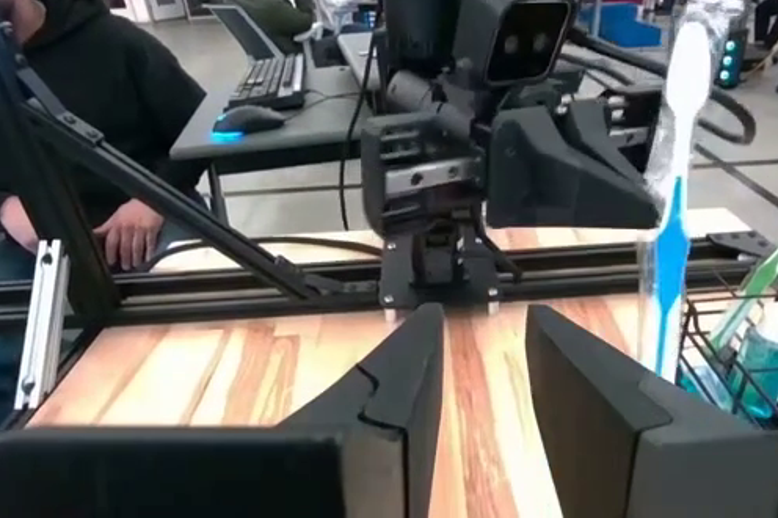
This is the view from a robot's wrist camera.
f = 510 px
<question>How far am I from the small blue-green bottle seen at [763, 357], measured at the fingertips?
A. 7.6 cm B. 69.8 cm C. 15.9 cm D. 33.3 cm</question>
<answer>D</answer>
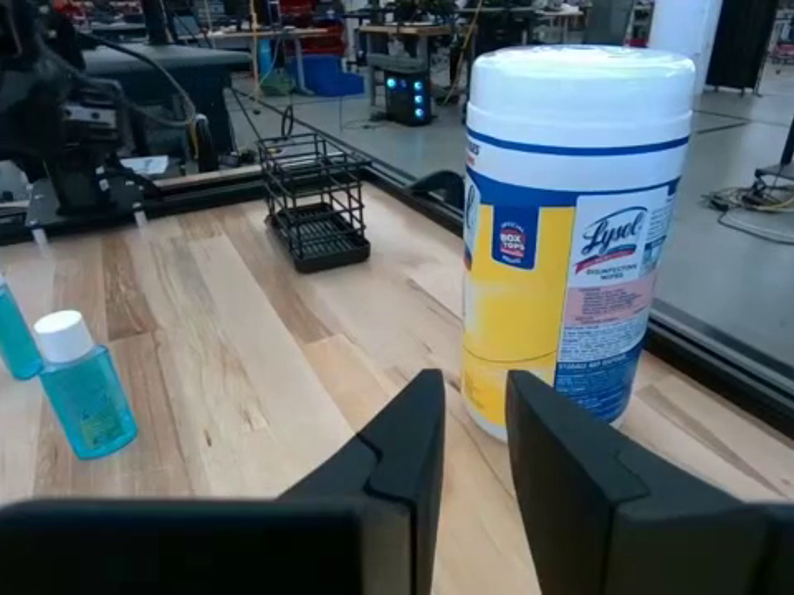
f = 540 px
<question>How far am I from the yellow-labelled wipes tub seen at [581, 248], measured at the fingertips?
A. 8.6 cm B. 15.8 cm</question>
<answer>B</answer>
